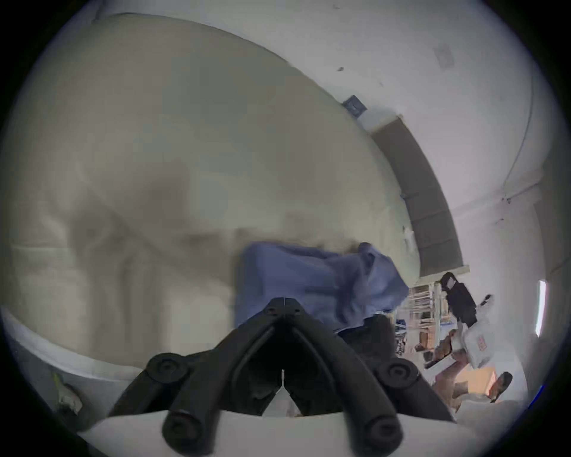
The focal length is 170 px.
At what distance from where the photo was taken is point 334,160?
1.457 ft

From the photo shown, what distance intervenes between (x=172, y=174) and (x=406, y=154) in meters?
1.300

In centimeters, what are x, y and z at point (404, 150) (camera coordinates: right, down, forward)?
(83.2, -55.7, 91.5)

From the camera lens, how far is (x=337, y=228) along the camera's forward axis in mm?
341

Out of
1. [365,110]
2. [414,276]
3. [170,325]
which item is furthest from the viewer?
[365,110]

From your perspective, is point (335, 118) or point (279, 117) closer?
point (279, 117)

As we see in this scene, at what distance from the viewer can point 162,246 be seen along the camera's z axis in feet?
0.453

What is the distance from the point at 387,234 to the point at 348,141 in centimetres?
40.6

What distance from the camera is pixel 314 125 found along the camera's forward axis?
452 millimetres

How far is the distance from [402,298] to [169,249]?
0.454 metres

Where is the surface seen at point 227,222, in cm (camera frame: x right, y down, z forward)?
(-6.9, -0.8, 19.3)

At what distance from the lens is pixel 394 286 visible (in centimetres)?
32.7

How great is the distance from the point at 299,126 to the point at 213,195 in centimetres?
32.1

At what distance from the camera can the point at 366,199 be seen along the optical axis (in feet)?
1.682

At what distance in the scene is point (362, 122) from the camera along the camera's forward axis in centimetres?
110.1

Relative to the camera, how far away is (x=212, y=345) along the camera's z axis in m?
0.137

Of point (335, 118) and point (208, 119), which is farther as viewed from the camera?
point (335, 118)

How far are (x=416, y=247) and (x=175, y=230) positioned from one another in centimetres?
109.9

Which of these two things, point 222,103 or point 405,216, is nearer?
point 222,103

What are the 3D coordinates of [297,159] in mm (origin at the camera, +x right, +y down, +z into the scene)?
(23, -142, 324)

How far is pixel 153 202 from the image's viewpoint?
5.53 inches

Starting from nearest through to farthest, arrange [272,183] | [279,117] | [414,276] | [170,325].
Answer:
1. [170,325]
2. [272,183]
3. [279,117]
4. [414,276]

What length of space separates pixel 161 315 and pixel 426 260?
112.4 centimetres
